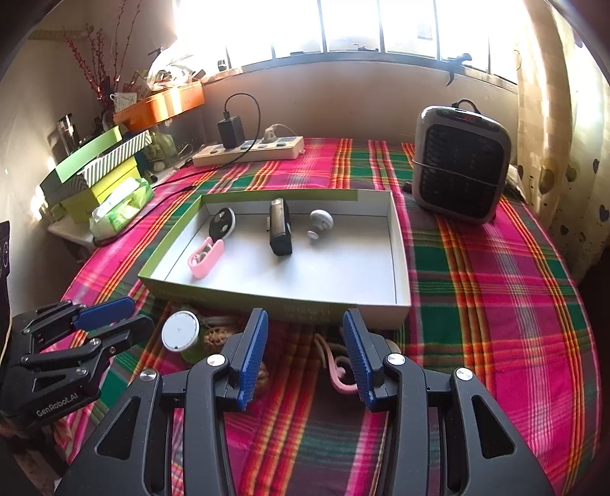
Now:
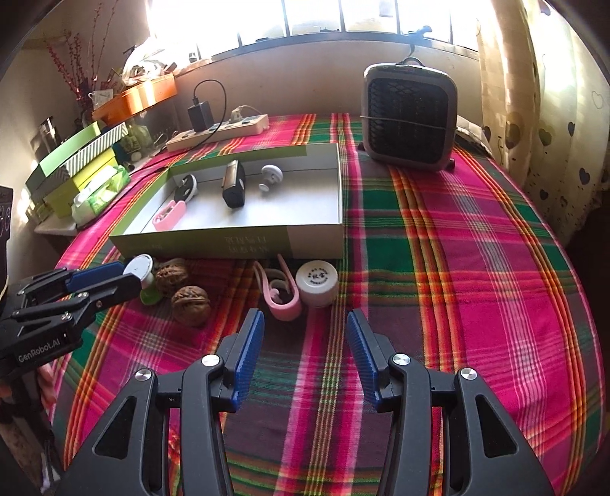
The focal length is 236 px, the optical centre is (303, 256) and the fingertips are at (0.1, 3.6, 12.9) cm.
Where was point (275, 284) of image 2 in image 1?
[340, 361]
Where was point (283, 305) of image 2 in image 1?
[350, 386]
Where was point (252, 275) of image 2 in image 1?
[311, 344]
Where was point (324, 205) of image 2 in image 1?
[378, 264]
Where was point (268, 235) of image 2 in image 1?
[333, 310]
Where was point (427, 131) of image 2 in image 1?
[479, 186]
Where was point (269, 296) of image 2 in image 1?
[336, 375]
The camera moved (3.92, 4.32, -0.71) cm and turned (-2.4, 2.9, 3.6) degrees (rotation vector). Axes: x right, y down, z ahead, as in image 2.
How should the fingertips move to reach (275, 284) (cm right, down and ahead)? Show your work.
Match in image 1: (340, 361)
Lens distortion: too large to triangulate
Estimated depth ≈ 15.3 cm
Right of the camera = (x − centre x) × depth / focal length = (275 − 303) × 15.3 / 236 = -1.8 cm
Down from the camera = (y − centre y) × depth / focal length = (284 − 256) × 15.3 / 236 = 1.8 cm
Offset = (right, down, depth) − fingertips = (-1.8, 1.8, 15.3) − (0.1, 3.6, 12.9) = (-1.9, -1.8, 2.4) cm
Is that point where the fingertips would close? no
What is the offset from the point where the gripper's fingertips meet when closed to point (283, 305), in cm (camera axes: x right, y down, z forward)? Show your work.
Match in image 1: (350, 386)
Lens distortion: too large to triangulate
Estimated depth ≈ 13.8 cm
Right of the camera = (x − centre x) × depth / focal length = (283 − 303) × 13.8 / 236 = -1.2 cm
Down from the camera = (y − centre y) × depth / focal length = (305 − 256) × 13.8 / 236 = 2.9 cm
Offset = (right, down, depth) − fingertips = (-1.2, 2.9, 13.8) − (0.1, 3.6, 12.9) = (-1.3, -0.7, 0.9) cm
Is that point where the fingertips would close? maybe
